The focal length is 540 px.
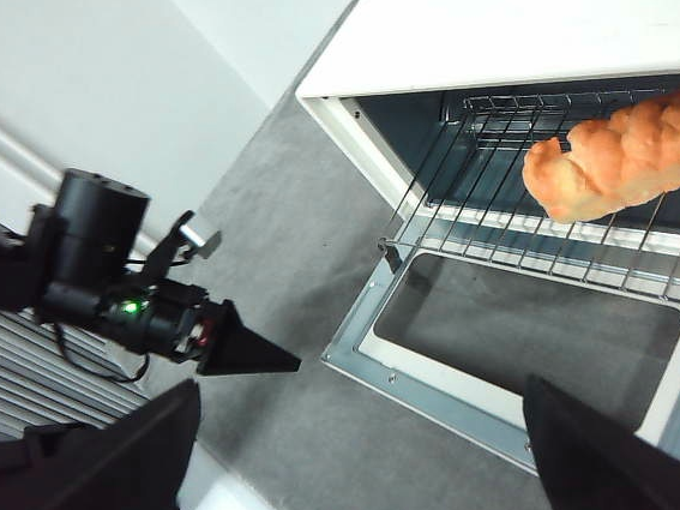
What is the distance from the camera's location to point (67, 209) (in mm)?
384

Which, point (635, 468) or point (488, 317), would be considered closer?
point (635, 468)

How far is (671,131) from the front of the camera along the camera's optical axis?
29.1 cm

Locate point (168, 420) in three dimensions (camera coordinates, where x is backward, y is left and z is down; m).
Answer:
(-0.105, 0.033, 0.032)

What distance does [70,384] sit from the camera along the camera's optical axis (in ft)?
4.927

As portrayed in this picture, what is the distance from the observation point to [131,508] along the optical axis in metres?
0.093

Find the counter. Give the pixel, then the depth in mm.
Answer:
(268, 459), 506 mm

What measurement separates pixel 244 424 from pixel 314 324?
0.123m

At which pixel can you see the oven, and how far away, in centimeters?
(545, 27), 27.6 centimeters

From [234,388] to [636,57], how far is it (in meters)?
0.495

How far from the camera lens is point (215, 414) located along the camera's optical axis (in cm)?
58.7

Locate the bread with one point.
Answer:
(621, 155)

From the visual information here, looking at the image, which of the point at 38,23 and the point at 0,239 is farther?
the point at 38,23

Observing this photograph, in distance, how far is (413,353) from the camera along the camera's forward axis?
46.7 cm

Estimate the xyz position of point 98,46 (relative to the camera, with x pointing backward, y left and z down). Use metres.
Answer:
(-1.439, 0.621, -0.539)

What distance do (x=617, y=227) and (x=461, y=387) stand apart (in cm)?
16.5

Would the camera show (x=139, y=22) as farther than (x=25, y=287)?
Yes

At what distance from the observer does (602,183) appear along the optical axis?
31.2cm

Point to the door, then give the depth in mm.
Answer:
(507, 337), 426 mm

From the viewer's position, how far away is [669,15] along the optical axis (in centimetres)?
22.6

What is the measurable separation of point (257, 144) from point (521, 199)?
599mm

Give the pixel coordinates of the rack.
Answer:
(531, 207)
